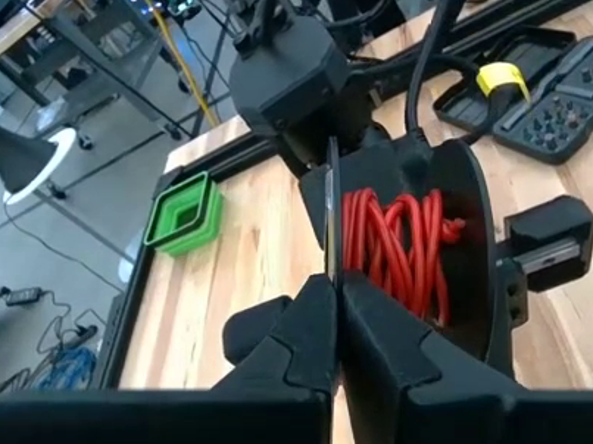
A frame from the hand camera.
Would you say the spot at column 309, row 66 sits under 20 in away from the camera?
Yes
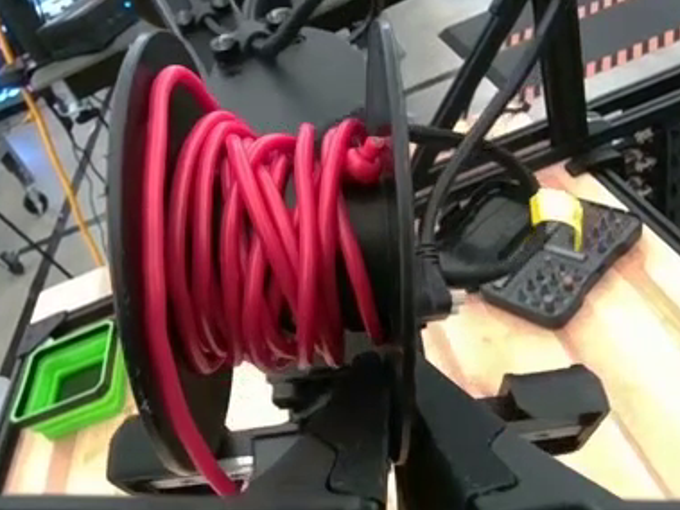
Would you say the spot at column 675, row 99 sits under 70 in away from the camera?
Yes
